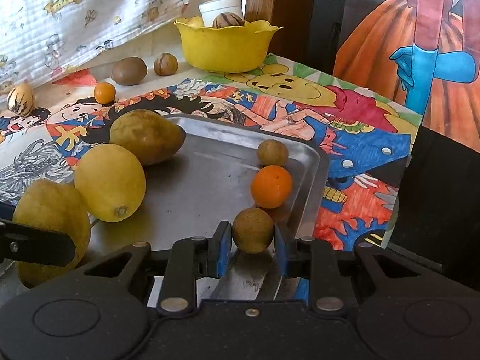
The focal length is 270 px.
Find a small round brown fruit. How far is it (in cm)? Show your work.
Pixel: (253, 230)
Opposite edges: (252, 207), (252, 253)
Span in the image = 253 - 207 = 46 px
Physical span ≈ 2.5 cm
Depth = focal length * physical span / span in the image = 270 * 2.5 / 46 = 14.7 cm
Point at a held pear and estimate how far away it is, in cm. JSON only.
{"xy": [51, 214], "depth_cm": 11.4}
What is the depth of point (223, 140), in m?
0.283
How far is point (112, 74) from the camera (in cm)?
39.8
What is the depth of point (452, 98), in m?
0.555
